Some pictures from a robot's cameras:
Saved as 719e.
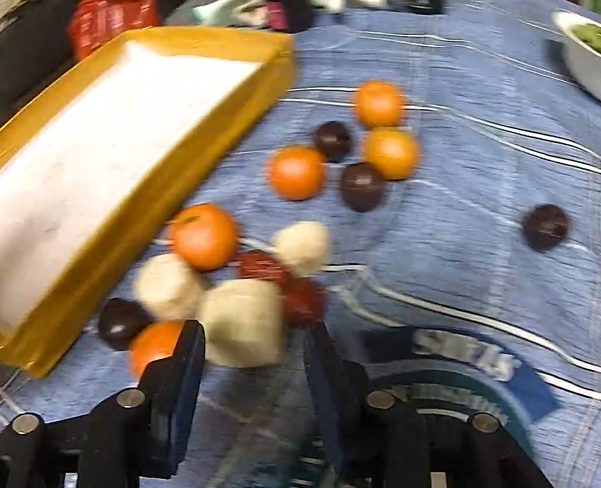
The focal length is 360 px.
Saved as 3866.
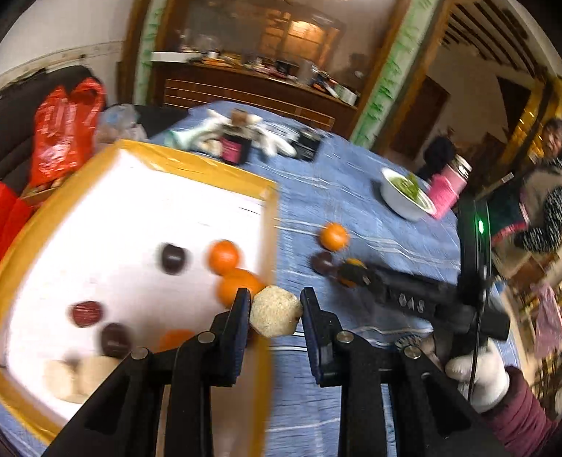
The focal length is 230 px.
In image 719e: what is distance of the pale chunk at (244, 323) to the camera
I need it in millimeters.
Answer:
about 143 millimeters
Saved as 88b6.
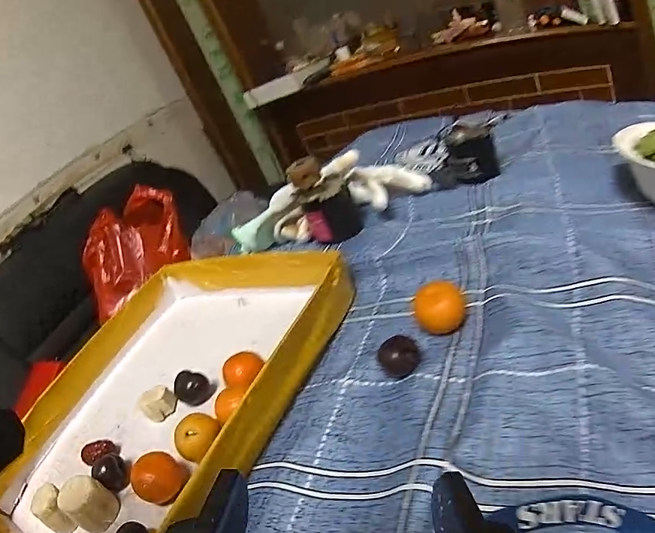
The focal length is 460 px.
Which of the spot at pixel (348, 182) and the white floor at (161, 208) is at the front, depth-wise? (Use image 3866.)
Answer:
the white floor at (161, 208)
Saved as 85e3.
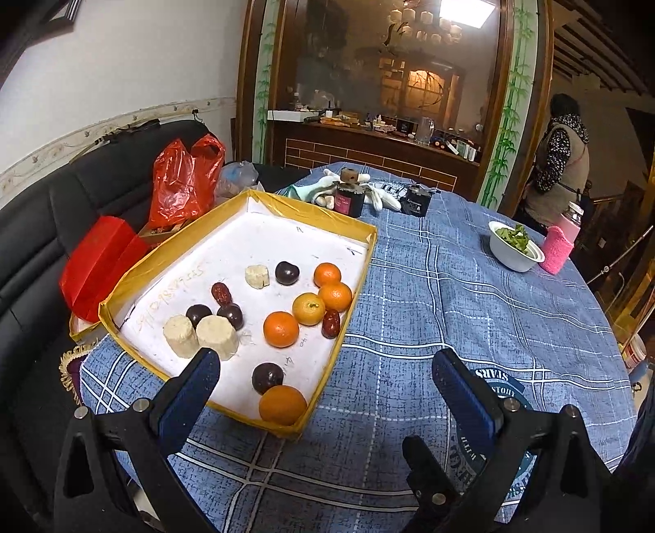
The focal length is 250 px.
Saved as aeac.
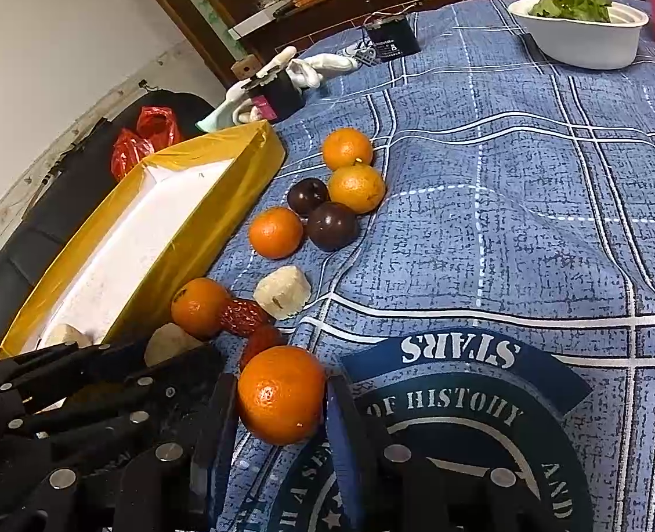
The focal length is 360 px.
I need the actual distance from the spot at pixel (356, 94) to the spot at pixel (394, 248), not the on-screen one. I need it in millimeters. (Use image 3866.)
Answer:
about 1102 millimeters
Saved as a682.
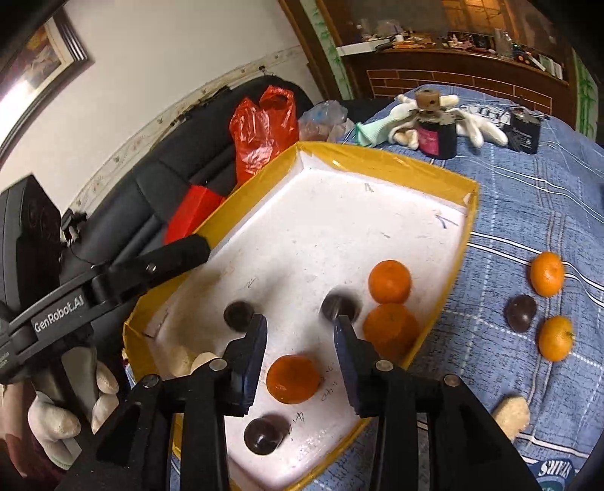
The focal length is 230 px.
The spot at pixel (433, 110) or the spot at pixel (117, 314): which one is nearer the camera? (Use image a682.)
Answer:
the spot at pixel (433, 110)
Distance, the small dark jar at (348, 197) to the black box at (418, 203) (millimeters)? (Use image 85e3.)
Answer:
about 177 millimeters
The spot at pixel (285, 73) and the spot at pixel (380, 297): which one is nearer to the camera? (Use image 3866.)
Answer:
the spot at pixel (380, 297)
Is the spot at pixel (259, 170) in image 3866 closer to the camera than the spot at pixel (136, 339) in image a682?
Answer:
no
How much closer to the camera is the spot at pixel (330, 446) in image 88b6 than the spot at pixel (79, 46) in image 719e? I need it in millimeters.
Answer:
441 millimeters
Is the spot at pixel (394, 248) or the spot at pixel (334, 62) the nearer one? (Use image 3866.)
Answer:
the spot at pixel (394, 248)
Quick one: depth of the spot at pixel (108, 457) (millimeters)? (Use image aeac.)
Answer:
about 86 millimeters
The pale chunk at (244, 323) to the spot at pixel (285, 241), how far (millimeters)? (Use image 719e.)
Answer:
about 52 millimeters
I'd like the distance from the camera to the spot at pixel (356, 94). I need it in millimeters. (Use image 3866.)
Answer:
about 1059 millimeters
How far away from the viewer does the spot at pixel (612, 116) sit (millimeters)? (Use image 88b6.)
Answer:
about 518 millimeters
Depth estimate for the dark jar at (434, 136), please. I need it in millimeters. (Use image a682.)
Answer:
about 224 millimeters
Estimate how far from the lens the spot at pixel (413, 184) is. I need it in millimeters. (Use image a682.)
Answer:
about 211 millimeters
